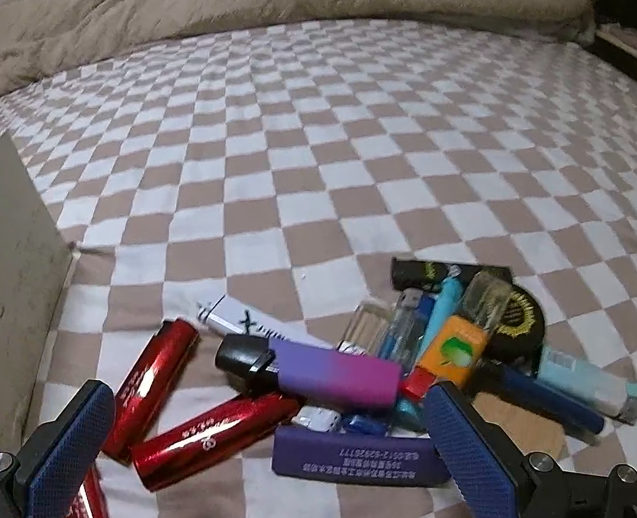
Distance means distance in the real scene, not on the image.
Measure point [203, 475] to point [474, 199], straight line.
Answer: Approx. 0.26 metres.
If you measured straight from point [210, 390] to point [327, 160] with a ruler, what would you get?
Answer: Approx. 0.22 metres.
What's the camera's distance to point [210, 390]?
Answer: Approx. 0.16 metres.
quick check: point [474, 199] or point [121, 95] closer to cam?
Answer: Point [474, 199].
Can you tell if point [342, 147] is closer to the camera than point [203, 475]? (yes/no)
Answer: No.
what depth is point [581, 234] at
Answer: Approx. 0.24 metres.
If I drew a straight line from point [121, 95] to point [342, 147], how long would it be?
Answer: Approx. 0.38 metres.
